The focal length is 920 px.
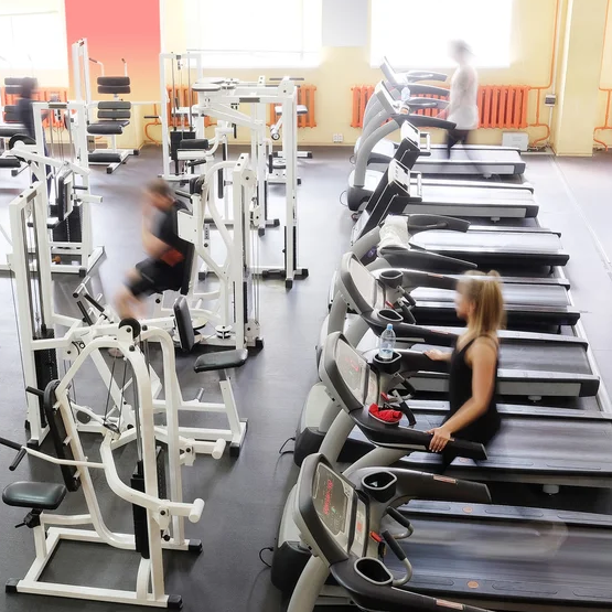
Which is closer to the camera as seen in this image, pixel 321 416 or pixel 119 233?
pixel 321 416

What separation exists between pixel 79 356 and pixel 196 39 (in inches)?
343

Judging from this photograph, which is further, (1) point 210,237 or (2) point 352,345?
(1) point 210,237

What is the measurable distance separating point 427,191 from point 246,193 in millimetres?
3298

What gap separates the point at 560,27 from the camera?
36.4 ft

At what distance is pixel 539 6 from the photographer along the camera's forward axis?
1116 cm

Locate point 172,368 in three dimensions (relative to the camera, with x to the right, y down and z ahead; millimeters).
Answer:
(-554, 261, 3809)

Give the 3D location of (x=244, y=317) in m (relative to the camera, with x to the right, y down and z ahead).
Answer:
(-0.39, 0.07, 5.81)

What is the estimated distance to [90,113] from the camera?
34.3 ft

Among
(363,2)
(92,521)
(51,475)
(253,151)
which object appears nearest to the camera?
(92,521)

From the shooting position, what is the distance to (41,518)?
12.3 ft

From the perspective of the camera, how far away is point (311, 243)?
8223mm

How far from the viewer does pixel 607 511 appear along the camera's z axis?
439 cm

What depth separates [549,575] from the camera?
3.67 metres

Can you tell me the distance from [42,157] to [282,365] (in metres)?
2.36

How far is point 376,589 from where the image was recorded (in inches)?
104

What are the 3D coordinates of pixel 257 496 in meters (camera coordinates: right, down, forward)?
(-0.24, 0.93, 4.50)

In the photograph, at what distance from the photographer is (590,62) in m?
10.8

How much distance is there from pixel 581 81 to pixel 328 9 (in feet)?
10.3

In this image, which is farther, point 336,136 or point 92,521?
point 336,136

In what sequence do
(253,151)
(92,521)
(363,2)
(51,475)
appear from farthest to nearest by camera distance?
(363,2), (253,151), (51,475), (92,521)

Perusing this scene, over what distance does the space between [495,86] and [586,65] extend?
110 cm

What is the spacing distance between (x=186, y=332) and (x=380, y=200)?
1.41 m
